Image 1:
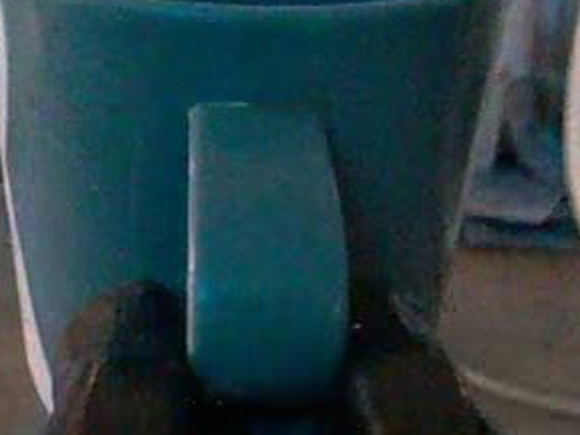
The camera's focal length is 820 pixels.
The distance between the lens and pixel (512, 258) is 431 mm.
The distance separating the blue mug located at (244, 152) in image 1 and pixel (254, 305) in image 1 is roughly 19 mm.
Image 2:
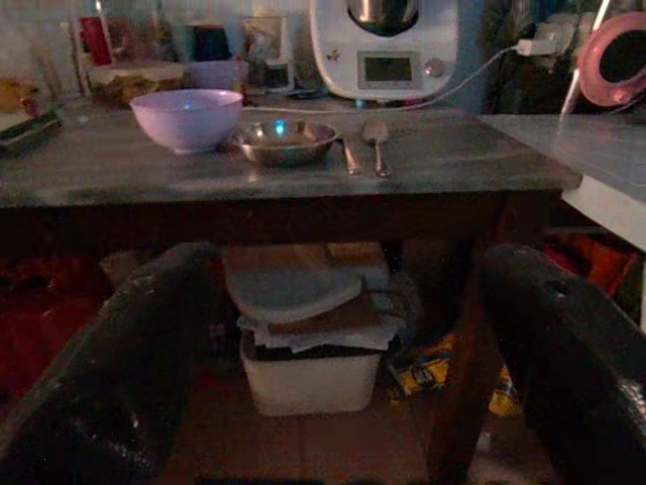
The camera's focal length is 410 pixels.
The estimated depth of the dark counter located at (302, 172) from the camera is 469 mm.
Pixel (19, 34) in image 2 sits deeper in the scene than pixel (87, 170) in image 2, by 262 mm.
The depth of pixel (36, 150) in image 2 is 541 mm.
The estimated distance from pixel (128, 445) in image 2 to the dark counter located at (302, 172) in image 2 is 423 mm.
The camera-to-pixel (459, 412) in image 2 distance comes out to 700 mm.
